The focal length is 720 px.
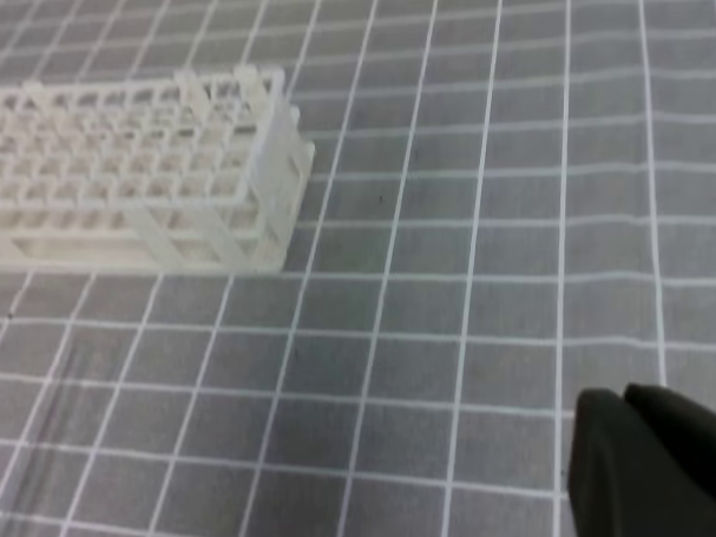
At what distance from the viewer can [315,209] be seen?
43.7 cm

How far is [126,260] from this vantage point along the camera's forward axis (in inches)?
17.29

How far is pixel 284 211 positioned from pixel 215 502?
0.17 metres

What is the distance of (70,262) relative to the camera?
456mm

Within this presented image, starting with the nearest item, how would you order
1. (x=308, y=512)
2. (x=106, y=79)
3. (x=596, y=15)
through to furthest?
(x=308, y=512) → (x=596, y=15) → (x=106, y=79)

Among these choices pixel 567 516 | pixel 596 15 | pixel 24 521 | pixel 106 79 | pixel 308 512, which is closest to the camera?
pixel 567 516

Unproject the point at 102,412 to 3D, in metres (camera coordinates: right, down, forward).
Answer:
(-0.139, 0.078, 0.387)

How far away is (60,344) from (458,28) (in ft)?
1.09

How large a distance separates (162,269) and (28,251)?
0.10 meters

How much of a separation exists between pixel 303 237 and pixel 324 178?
47 millimetres

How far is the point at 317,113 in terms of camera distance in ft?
1.60

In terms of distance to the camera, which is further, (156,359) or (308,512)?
(156,359)

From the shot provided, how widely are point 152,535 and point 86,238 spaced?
18.8 centimetres

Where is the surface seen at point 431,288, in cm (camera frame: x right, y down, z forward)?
(3.9, 1.1, 38.6)

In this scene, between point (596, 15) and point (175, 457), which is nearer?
point (175, 457)

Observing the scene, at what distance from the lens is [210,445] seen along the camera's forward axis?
361 mm

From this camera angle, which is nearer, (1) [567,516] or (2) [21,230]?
(1) [567,516]

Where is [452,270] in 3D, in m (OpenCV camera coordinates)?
(0.051, 0.001, 0.390)

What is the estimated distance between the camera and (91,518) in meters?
0.35

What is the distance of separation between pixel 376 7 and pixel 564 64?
0.15 metres

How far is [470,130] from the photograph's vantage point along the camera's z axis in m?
0.45

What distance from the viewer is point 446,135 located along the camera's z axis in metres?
0.45

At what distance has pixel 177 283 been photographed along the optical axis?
16.85 inches
